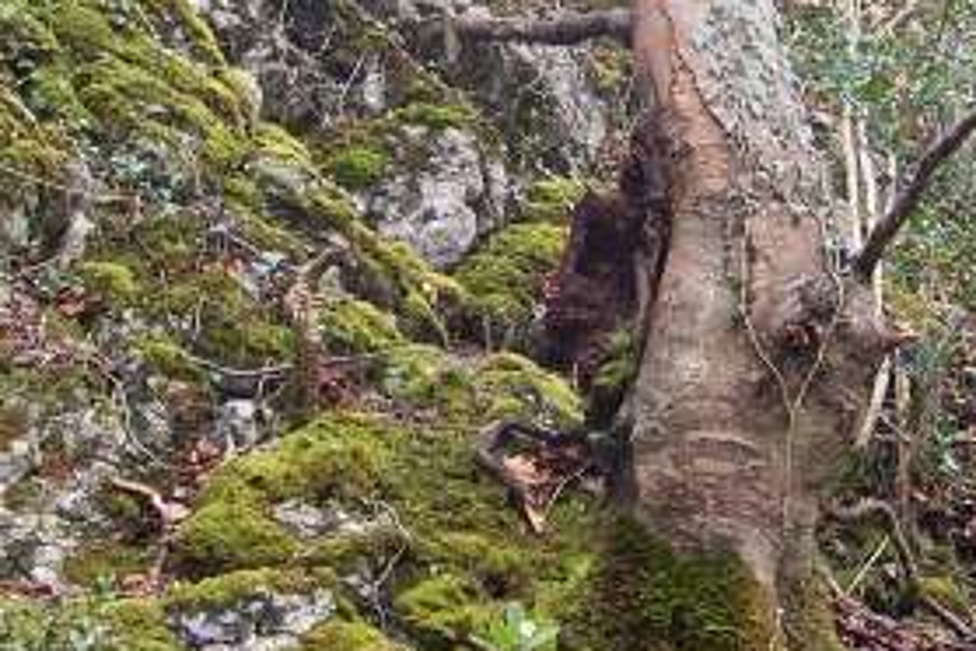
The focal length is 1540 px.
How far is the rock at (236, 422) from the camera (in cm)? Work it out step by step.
Opposite edges: (238, 396), (238, 452)
True size ≈ 17.5 cm
Size in pixels = 452 − 396 = 56 px
Distance from the camera = focal length × true size / size in pixels = 1540 × 17.5 / 56 = 481.2 cm
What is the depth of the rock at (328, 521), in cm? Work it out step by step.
Opposite edges: (272, 512), (371, 530)
True size ≈ 27.1 cm
Size in pixels = √((371 − 272)² + (530 − 512)²) = 101 px
Distance from the camera = focal length × true size / size in pixels = 1540 × 27.1 / 101 = 413.2 cm
